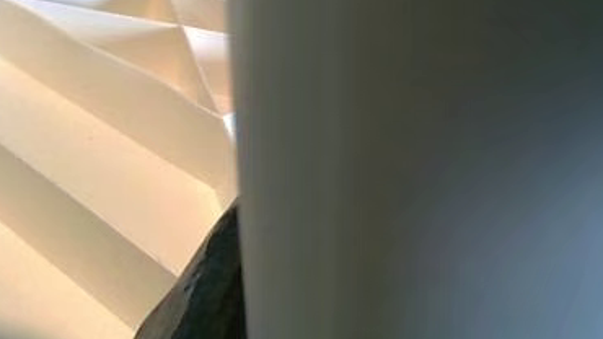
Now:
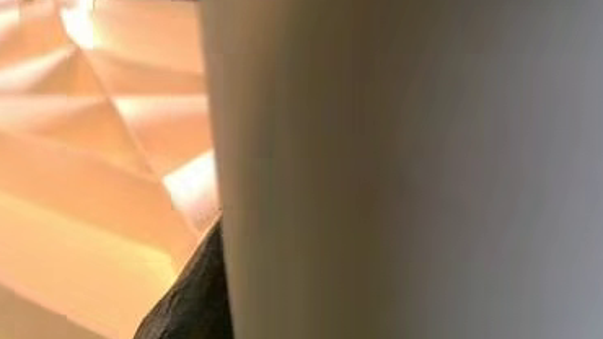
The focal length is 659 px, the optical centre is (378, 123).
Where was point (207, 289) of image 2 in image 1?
on the gripper
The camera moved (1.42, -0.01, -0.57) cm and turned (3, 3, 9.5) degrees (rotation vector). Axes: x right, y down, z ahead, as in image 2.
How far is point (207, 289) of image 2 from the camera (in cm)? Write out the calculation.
In image 1: it moves with the camera, so can't triangulate
Depth by eye ≈ 6.8 cm
